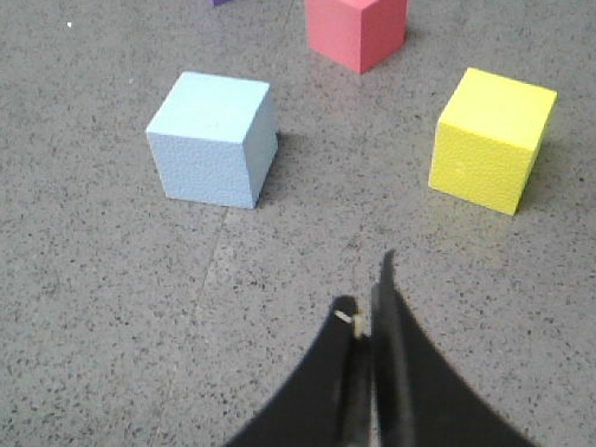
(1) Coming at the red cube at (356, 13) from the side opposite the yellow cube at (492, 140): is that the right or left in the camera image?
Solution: left
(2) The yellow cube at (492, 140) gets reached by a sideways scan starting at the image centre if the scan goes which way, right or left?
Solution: right
